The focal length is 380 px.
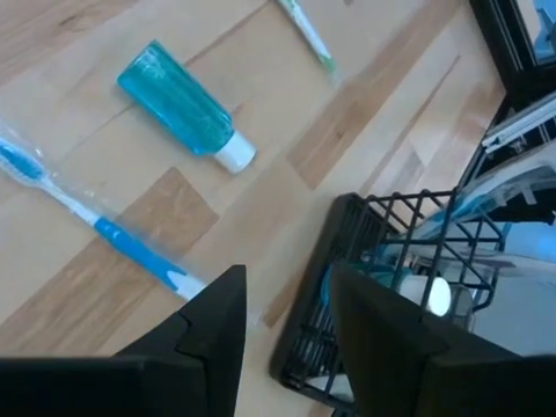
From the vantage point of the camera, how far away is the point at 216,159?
0.251m

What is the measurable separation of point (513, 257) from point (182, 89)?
0.718ft

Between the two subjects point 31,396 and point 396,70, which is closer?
point 31,396

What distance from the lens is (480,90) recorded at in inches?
19.09

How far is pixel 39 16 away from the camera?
0.192 m

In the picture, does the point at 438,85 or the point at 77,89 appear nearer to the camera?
the point at 77,89

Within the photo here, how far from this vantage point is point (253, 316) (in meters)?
0.264

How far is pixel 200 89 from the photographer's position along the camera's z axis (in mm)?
229

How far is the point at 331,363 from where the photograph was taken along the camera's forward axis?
10.76 inches

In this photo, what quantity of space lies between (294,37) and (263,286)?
0.197 m

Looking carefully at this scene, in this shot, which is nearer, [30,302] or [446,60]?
[30,302]

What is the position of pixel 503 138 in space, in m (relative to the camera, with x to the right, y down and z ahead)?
(0.279, -0.087, 0.480)

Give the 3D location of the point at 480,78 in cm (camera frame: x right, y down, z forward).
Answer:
(25.4, -16.5, 48.6)

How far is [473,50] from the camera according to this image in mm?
479

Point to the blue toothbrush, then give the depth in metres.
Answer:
[99, 222], 0.201 metres

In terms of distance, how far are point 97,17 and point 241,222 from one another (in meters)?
0.153

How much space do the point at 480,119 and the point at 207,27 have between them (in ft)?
1.230

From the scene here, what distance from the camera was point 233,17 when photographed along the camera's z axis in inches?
10.50
